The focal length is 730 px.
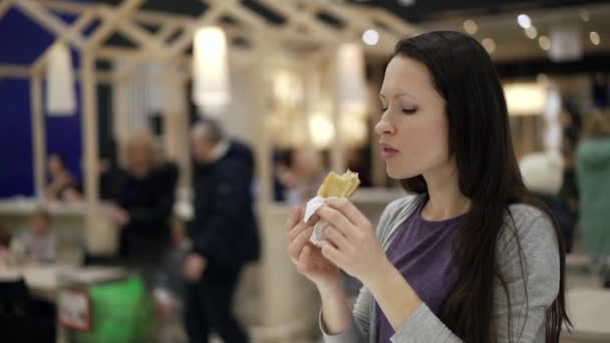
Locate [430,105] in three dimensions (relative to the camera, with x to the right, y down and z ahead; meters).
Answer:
(0.22, -0.11, 1.26)

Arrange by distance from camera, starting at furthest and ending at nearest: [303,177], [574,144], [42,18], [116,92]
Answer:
[116,92], [303,177], [42,18], [574,144]

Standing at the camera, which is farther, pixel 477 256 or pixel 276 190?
pixel 276 190

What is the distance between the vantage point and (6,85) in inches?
293

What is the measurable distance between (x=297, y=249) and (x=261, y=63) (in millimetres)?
4594

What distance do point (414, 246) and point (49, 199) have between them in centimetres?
644

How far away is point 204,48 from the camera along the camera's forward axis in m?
5.20

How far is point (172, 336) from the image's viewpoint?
539cm

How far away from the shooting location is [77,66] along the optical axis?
28.4 ft

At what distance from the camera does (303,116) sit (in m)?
11.2

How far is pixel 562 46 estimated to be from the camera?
409 cm

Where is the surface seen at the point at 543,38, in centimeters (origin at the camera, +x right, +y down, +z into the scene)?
(141, -79, 435)

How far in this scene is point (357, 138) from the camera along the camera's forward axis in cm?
1137

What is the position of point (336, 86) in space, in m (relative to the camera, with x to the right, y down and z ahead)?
(0.26, -0.69, 6.01)

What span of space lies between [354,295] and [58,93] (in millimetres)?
3747

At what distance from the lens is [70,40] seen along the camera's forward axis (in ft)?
19.6

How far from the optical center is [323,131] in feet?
37.0

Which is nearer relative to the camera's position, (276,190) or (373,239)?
(373,239)

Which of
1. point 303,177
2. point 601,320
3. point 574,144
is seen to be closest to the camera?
point 601,320

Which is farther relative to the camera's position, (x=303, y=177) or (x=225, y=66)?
(x=303, y=177)

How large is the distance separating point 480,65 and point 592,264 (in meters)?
1.78

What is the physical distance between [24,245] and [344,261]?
4313mm

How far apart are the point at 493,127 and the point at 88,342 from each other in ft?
12.4
